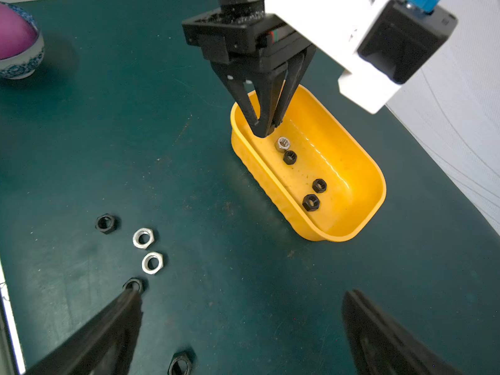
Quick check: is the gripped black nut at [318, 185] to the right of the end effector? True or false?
true

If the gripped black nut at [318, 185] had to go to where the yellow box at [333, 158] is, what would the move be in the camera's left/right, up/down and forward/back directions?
right 3.5 centimetres, up 4.7 centimetres and forward 1.9 centimetres

